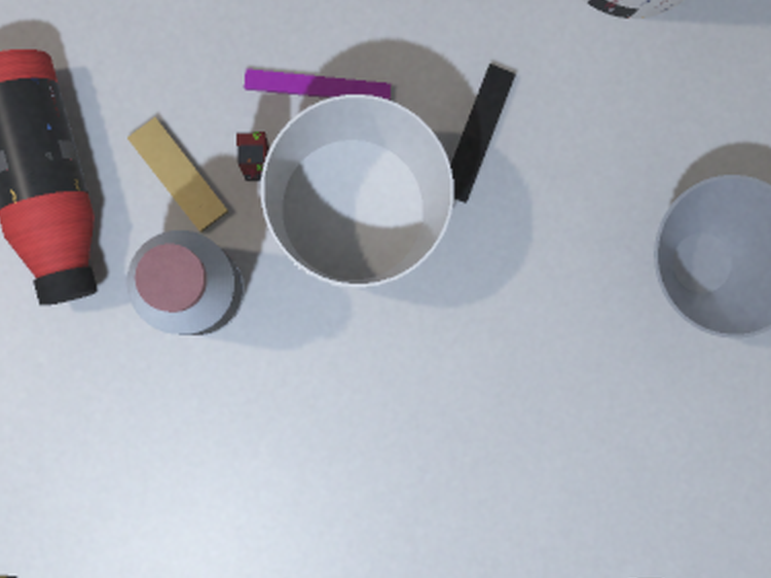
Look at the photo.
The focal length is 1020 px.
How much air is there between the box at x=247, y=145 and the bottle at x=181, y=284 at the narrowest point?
About 4.0 cm
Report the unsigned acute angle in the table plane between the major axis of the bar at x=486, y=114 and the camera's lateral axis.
About 69 degrees
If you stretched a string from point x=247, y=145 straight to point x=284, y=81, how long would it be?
About 7.0 cm
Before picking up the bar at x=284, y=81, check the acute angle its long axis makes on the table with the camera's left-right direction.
About 5 degrees
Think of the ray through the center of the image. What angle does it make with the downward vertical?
About 5 degrees
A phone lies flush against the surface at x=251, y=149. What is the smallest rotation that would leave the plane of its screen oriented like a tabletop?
About 0 degrees
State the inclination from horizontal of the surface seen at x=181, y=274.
About 0 degrees
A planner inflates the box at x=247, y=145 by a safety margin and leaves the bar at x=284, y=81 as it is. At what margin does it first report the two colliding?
About 3.3 cm
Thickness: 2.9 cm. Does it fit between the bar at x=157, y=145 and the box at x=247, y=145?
No
